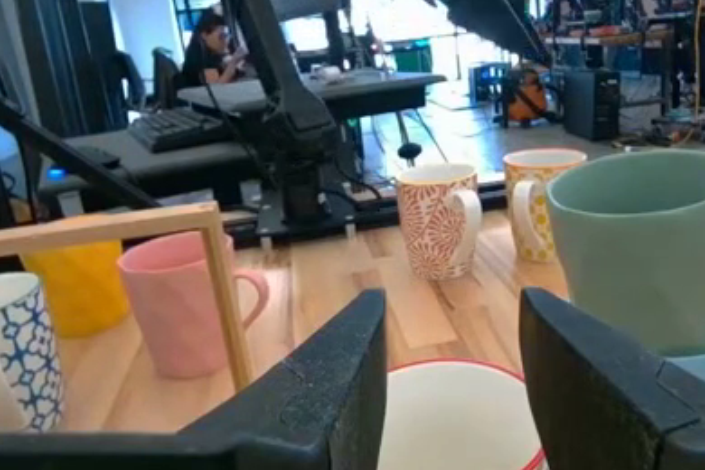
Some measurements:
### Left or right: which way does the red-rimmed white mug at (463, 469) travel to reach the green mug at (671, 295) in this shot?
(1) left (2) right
2

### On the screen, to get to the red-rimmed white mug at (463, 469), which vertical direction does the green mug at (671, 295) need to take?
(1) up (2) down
2

